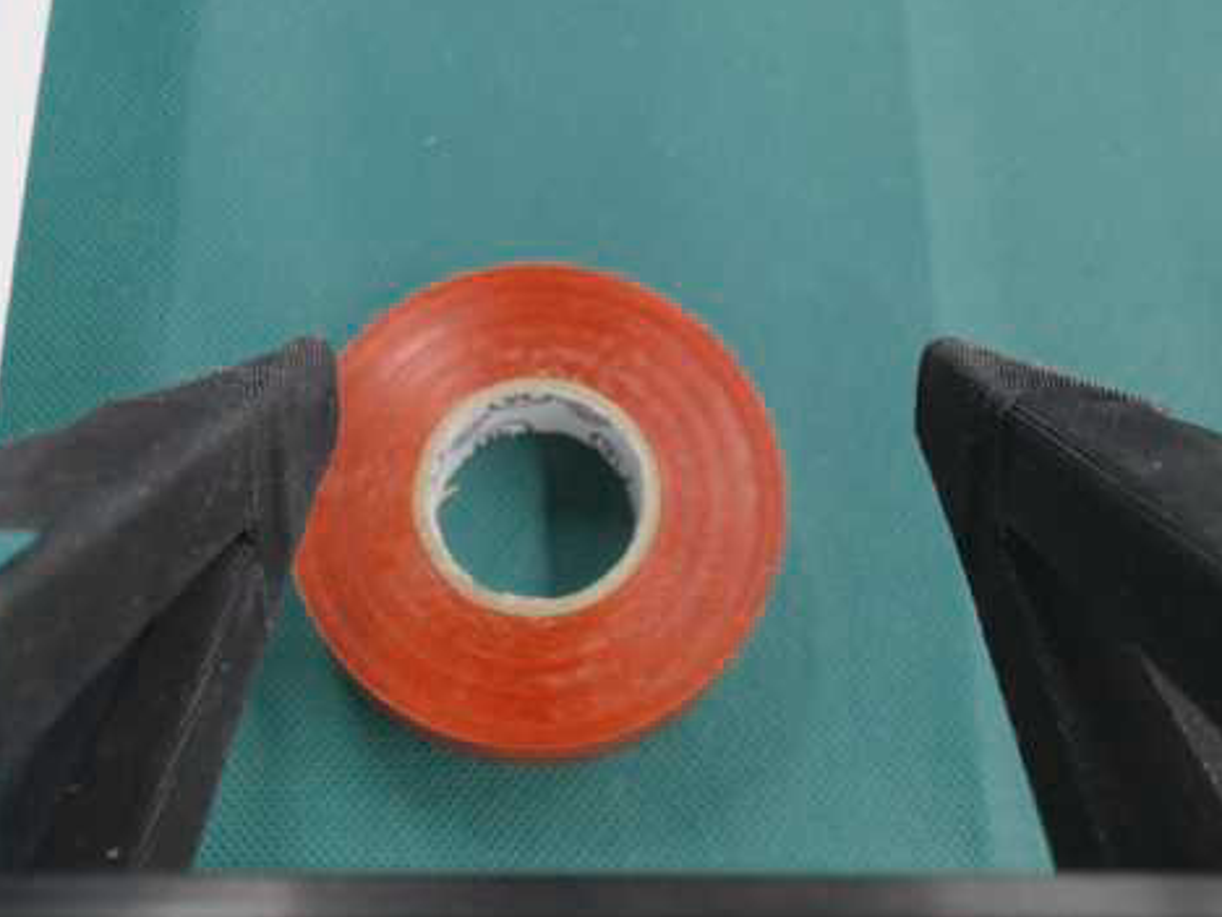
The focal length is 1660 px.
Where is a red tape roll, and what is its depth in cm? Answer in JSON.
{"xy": [541, 348], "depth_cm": 24.8}
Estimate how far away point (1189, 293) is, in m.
0.279
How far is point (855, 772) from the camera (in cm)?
24.6
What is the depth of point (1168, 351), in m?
0.275
